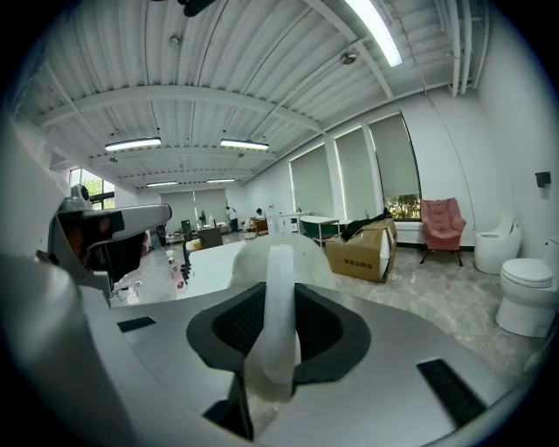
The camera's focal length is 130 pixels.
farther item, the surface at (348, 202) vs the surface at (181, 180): the surface at (181, 180)
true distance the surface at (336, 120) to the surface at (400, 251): 2.94m
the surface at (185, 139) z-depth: 2.41m
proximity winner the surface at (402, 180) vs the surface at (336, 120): the surface at (402, 180)
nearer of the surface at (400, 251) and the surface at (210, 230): the surface at (400, 251)
